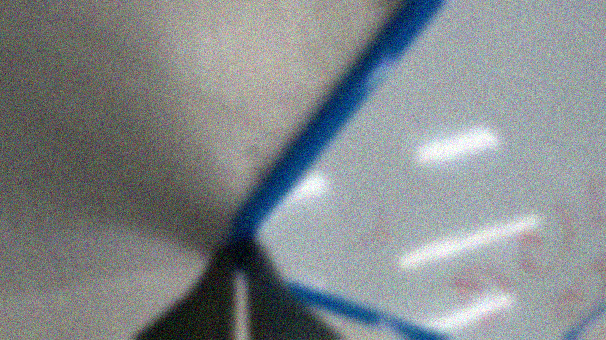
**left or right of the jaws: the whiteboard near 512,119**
right

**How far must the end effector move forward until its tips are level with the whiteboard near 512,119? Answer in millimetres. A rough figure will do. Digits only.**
33

